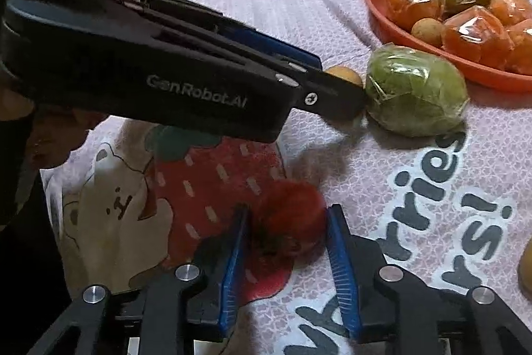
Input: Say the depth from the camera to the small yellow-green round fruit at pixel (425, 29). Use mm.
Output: Looks like 170 millimeters.
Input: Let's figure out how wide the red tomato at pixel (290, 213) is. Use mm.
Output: It's about 27 millimeters across.
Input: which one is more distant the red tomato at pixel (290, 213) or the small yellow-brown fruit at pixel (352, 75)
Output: The small yellow-brown fruit.
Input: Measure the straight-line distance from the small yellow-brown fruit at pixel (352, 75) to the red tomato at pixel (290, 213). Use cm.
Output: They're about 7.8 centimeters apart.
